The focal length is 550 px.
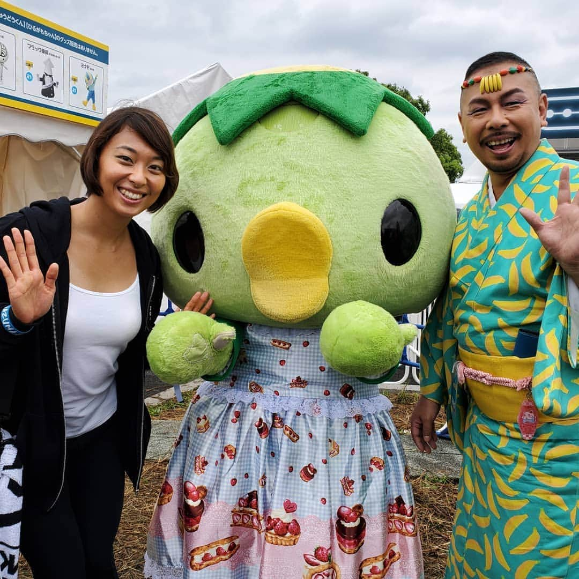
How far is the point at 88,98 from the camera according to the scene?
5.44m

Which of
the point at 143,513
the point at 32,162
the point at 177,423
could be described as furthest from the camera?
the point at 32,162

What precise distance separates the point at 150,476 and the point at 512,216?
3.01 m

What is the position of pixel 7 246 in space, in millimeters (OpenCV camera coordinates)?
(-799, -121, 1551)

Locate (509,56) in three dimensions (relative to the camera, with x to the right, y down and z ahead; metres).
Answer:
(0.73, -0.78, 1.82)

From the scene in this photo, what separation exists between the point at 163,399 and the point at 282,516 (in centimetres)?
395

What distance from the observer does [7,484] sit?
164 cm

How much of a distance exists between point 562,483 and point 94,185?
1705mm

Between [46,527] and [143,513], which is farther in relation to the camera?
[143,513]

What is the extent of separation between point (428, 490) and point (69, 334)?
267 centimetres

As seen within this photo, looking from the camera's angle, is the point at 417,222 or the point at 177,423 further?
the point at 177,423

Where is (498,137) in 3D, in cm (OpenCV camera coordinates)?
(68, -50, 178)

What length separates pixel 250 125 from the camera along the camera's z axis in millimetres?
1887

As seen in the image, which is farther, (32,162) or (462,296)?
(32,162)

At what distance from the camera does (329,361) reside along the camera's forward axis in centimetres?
164

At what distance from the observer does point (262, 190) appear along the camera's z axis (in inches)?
70.8

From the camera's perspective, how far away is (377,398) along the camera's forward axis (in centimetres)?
208

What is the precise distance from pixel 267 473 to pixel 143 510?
1.78 metres

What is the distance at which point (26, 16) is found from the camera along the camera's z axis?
15.9 feet

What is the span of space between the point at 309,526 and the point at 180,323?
82cm

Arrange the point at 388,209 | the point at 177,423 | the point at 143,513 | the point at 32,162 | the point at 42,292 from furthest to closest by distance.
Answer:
the point at 32,162 → the point at 177,423 → the point at 143,513 → the point at 388,209 → the point at 42,292

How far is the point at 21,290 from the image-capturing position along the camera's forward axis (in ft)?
4.98

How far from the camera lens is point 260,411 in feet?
6.45
